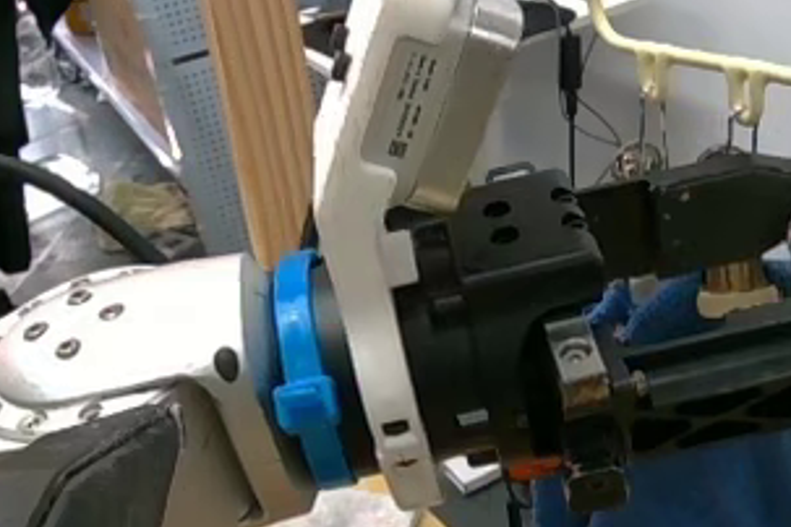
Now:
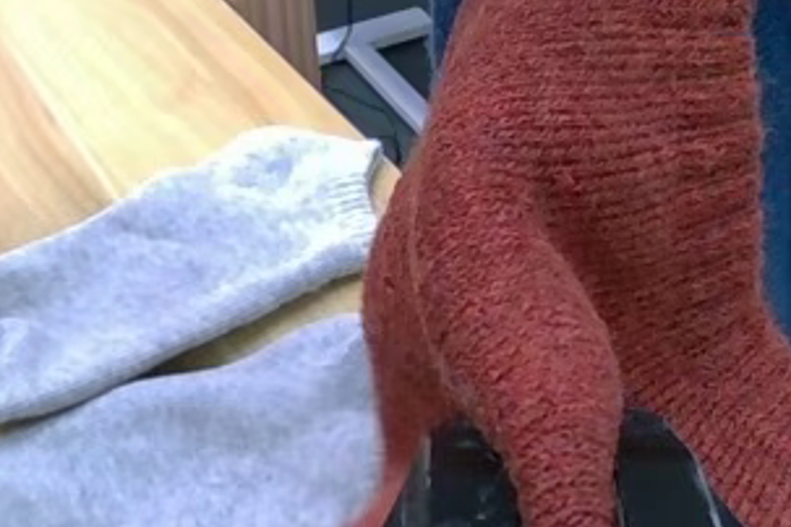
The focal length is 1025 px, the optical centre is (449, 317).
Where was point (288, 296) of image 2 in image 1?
out of view
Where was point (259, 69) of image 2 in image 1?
hidden
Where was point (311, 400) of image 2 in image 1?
out of view
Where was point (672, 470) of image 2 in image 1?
on the gripper
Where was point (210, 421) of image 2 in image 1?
out of view
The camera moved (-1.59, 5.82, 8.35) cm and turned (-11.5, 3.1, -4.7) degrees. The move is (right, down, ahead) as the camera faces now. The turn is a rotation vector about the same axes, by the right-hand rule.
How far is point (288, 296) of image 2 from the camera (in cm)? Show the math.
Same point in image 1: out of view, so can't triangulate
Depth ≈ 37.5 cm
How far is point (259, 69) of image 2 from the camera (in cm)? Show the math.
Same point in image 1: hidden, so can't triangulate
Depth ≈ 48.9 cm
